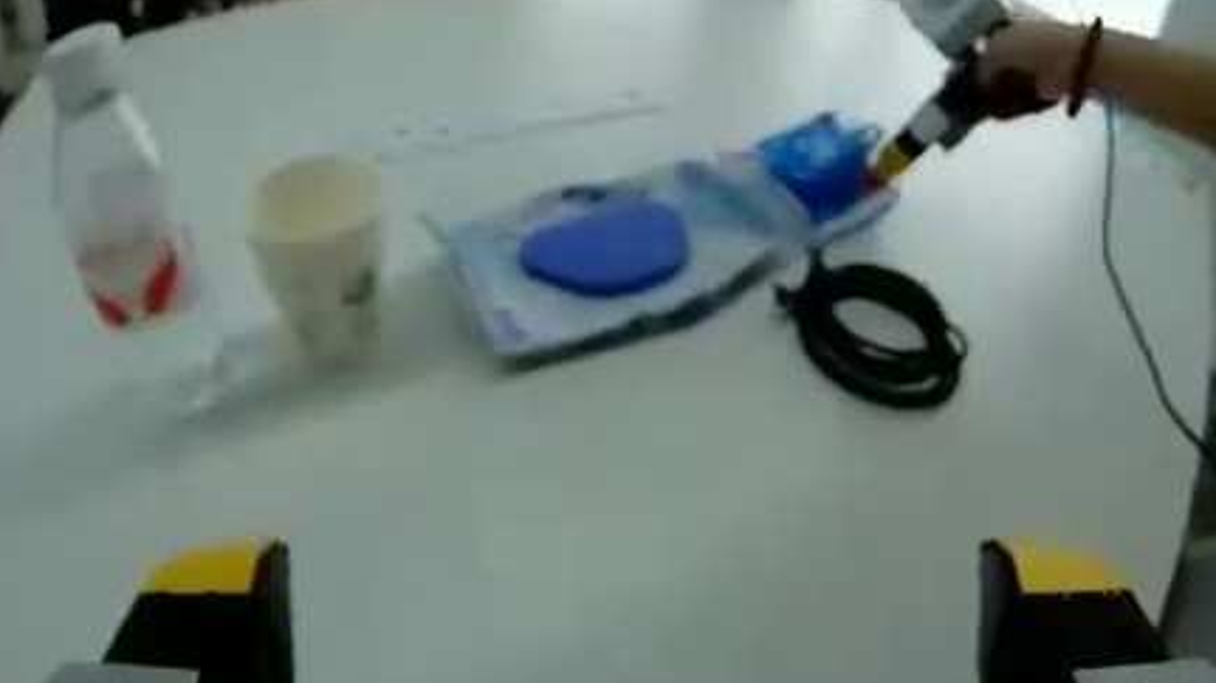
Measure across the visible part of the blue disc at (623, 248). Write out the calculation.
Physical size ≈ 10.3 cm
Endpoints: (520, 261), (688, 240)
Apparent size = √((688 - 520)² + (261 - 240)²) = 169 px
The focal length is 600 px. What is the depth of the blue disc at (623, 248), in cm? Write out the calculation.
Distance = focal length × physical size / apparent size = 600 × 10.3 / 169 = 36.6 cm
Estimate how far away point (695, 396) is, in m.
0.288
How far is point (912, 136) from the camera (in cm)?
39.9
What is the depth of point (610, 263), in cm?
33.7
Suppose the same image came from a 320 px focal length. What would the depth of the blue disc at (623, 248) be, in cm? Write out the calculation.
Distance = focal length × physical size / apparent size = 320 × 10.3 / 169 = 19.5 cm
